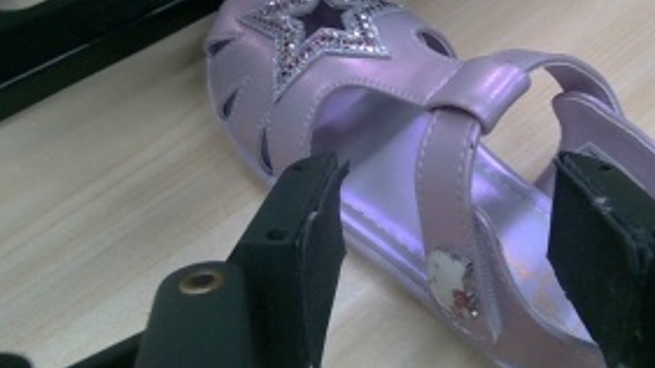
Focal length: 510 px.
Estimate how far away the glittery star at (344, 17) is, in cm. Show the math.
True span ≈ 3.5 cm
Edges: (276, 48), (385, 0)
Span in pixels = √((385 − 276)² + (48 − 0)²) = 119 px
Distance from the camera = focal length × true span ÷ span in pixels = 510 × 3.5 ÷ 119 = 15.0 cm
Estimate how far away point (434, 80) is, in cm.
12.0
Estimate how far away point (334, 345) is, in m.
0.152
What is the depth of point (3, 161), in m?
0.167
